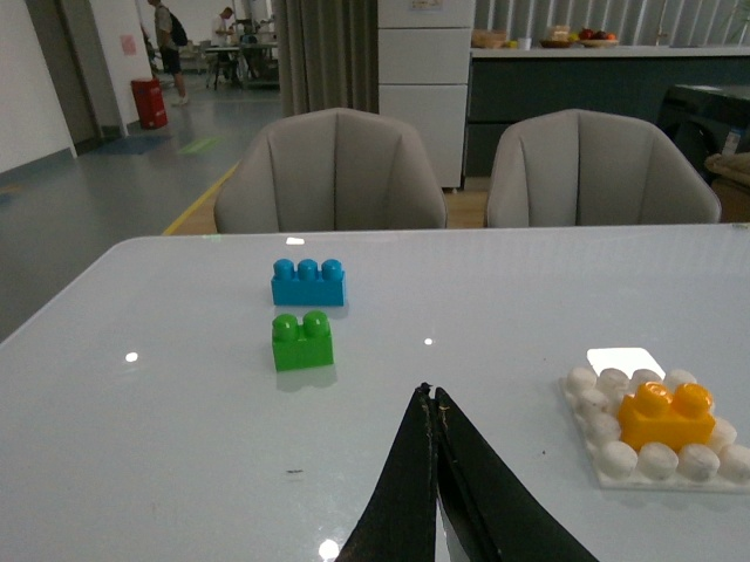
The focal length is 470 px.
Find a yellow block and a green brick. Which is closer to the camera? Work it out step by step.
Yellow block: at (667, 416), depth ≈ 37.9 cm
Green brick: at (304, 340), depth ≈ 49.7 cm
Comparison: 37.9 < 49.7
Answer: yellow block
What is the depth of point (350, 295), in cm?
66.1
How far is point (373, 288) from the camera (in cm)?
68.1
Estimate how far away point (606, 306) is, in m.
0.632
